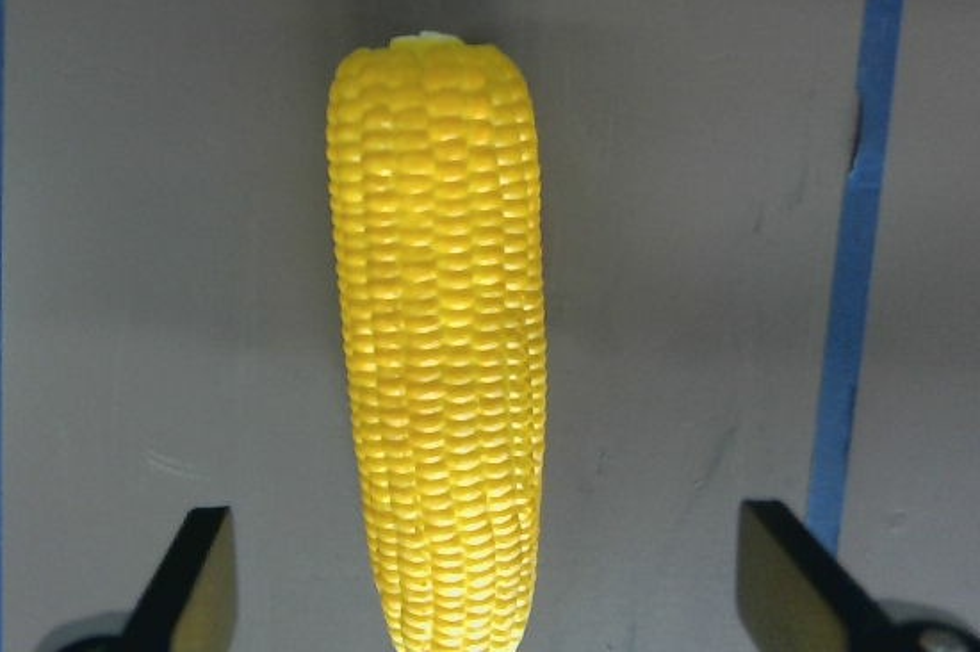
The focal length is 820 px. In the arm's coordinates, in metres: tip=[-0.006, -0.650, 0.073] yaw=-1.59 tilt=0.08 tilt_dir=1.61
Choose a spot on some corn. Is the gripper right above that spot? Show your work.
Corn: at (432, 134)
Where the gripper would land: (478, 470)
Error right in the picture ≈ -0.009 m
Error up in the picture ≈ 0.076 m
Picture right, in the arm's axes = (cos(yaw), sin(yaw)) = (cos(-1.59), sin(-1.59)) = (-0.019, -1.000)
Picture up, in the arm's axes = (-sin(yaw), cos(yaw)) = (1.000, -0.019)
Move = error right × picture right + error up × picture up = -0.009 × (-0.019, -1.000) + 0.076 × (1.000, -0.019) = (0.076, 0.008) m
New position = tip + move = (-0.006, -0.650) + (0.076, 0.008) = (0.070, -0.642) m
Distance to move = √(0.076² + 0.008²) = 0.076 m
Lined up (within 0.02 m)? 0.076 ≥ 0.02, so no
